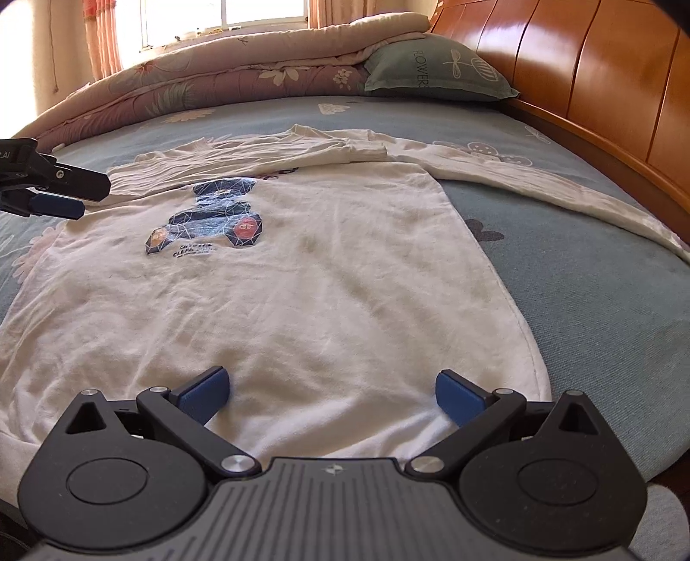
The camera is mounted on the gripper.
The estimated distance from the shirt located at (302, 294) to the spot at (259, 157) is 0.250 meters.
The picture puts the shirt located at (302, 294) at a depth of 0.197 meters.
From the spot at (367, 68) to the spot at (64, 379) it is 1.021 meters.
The estimated depth of the spot at (341, 203) from the camera is 0.281 meters.
Between the spot at (367, 68) and the spot at (407, 174), the lens is nearest to the spot at (407, 174).
Along the optical axis, the spot at (259, 157) is offset behind the spot at (158, 412) by 0.292 meters.
